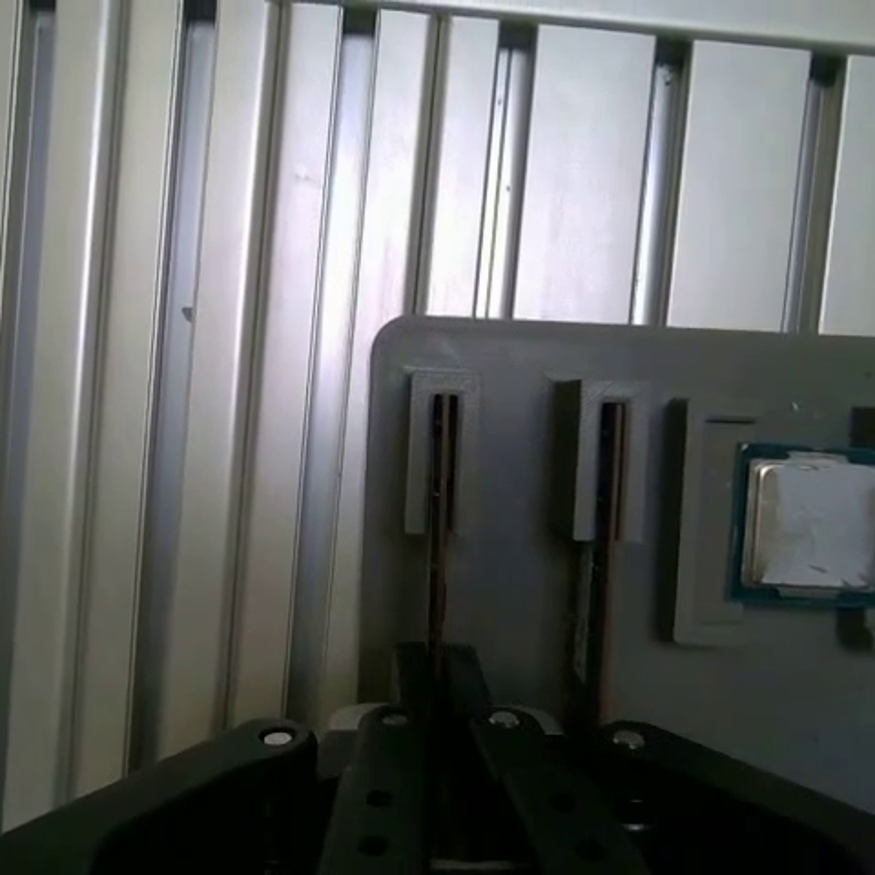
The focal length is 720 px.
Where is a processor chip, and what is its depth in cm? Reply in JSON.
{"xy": [808, 542], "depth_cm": 16.5}
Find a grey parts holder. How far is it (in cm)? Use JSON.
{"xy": [602, 432], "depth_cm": 16.2}
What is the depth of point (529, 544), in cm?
17.6
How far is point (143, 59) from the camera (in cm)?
17.8
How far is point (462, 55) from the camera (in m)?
0.178
